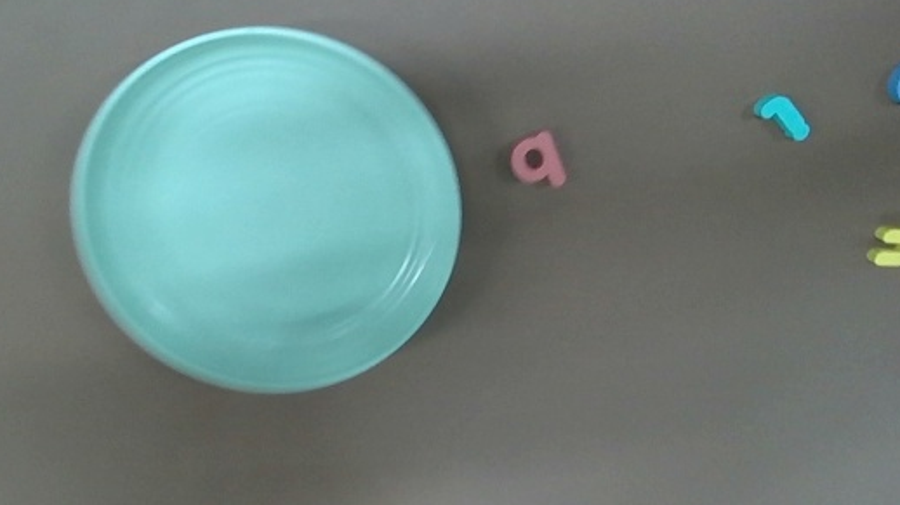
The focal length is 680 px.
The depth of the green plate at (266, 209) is 36.3 centimeters.
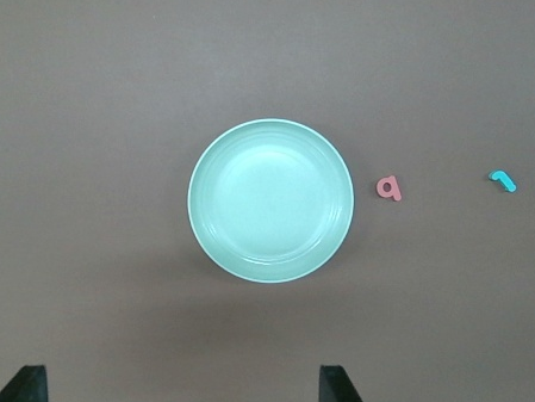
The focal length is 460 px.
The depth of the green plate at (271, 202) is 56.7 centimeters.
